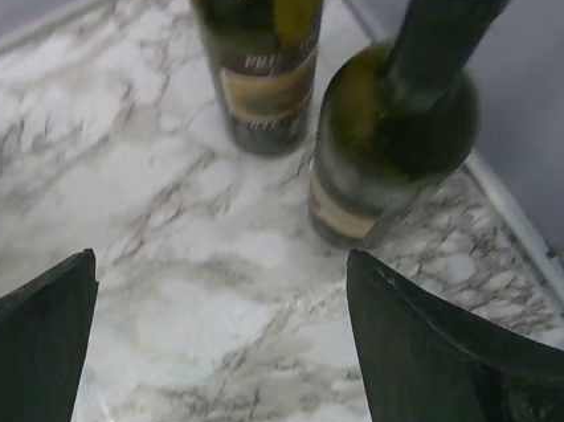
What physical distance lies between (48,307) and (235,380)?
307mm

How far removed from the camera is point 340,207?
0.304 meters

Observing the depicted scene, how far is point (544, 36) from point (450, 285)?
189mm

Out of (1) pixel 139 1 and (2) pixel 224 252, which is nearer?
(2) pixel 224 252

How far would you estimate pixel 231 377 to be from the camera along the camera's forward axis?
398 mm

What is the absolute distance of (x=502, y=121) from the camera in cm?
43.2

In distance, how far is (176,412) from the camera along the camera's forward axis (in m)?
0.391

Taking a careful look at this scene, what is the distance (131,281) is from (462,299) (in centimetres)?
26.2

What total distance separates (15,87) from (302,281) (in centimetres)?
31.7

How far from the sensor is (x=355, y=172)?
0.832 feet

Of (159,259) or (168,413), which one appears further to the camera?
(159,259)

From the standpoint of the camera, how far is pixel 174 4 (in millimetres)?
481

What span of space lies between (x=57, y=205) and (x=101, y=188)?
0.132 feet

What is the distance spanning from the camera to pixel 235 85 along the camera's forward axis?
1.027 feet

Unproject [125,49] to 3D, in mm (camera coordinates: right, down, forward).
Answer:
(-146, -151, 470)

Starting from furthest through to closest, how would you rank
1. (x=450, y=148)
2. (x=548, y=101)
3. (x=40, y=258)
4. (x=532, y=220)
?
(x=532, y=220) > (x=40, y=258) > (x=548, y=101) > (x=450, y=148)

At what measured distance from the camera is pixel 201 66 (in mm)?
464

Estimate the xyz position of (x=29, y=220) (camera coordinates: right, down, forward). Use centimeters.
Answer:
(-21.6, 0.8, 42.8)

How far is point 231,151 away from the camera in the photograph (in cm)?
44.4

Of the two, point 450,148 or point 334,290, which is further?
point 334,290

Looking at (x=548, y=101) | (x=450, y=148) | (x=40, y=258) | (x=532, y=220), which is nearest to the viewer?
(x=450, y=148)

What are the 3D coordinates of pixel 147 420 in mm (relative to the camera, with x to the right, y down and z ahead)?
(-102, 159, 390)

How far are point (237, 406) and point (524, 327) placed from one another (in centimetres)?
22.6
